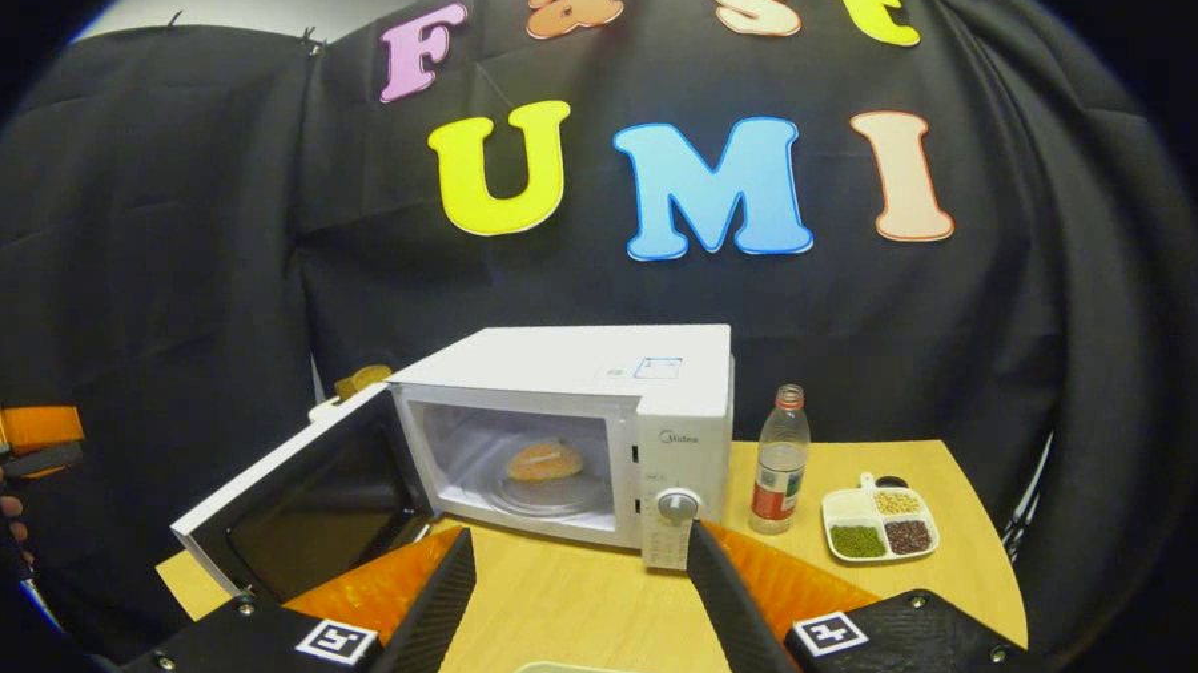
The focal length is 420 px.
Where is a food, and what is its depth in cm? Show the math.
Pixel: (546, 460)
Edges: (510, 461), (582, 461)
Apparent size = 582 - 510 = 72 px
Actual size: about 10.7 cm
Distance = focal length * actual size / apparent size = 420 * 10.7 / 72 = 62.4 cm
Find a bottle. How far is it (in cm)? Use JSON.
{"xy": [782, 450], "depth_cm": 42.9}
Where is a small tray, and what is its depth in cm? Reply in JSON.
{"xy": [871, 507], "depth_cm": 43.0}
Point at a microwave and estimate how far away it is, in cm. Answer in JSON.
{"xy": [610, 394], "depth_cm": 39.6}
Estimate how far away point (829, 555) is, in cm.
39.1
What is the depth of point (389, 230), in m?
0.89
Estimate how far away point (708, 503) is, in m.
0.37
